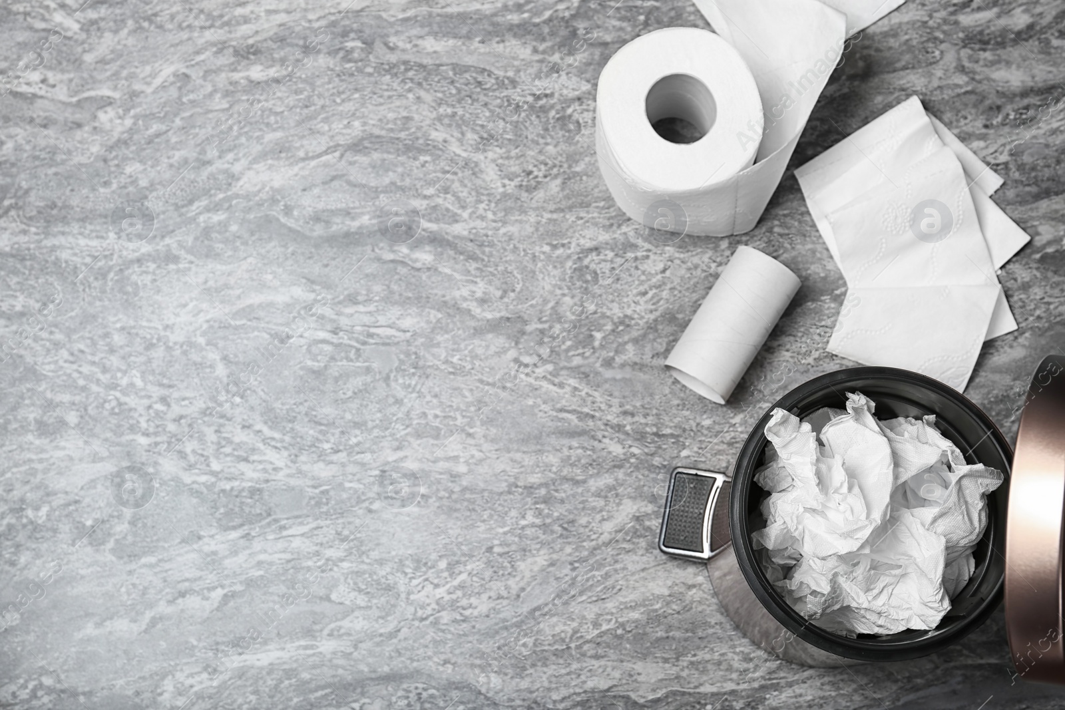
**Question:** how big is the empty cardboard toilet paper tube at column 732, row 324 lengthwise
Options: 10.4 centimetres | 3.5 centimetres | 2.0 centimetres | 6.0 centimetres
**Answer:** 10.4 centimetres

**Question:** Judging by the image, how wide do you think the used toilet paper in bin at column 869, row 518 is?
Options: 23.7 centimetres | 8.7 centimetres | 14.3 centimetres | 5.2 centimetres
**Answer:** 14.3 centimetres

**Question:** Using depth, how far is the used toilet paper in bin at column 869, row 518 from the black trash bin rim at column 759, row 574?
Options: 6.8 centimetres | 11.8 centimetres
**Answer:** 6.8 centimetres

**Question:** Estimate the black trash bin rim's real width, not how big it looks in the image.
Options: 69.5 centimetres | 16.3 centimetres | 143.3 centimetres | 33.7 centimetres
**Answer:** 16.3 centimetres

**Question:** How far should the jaws open to grab the empty cardboard toilet paper tube at column 732, row 324?
Options: 4.9 centimetres | 8.0 centimetres | 13.3 centimetres
**Answer:** 4.9 centimetres

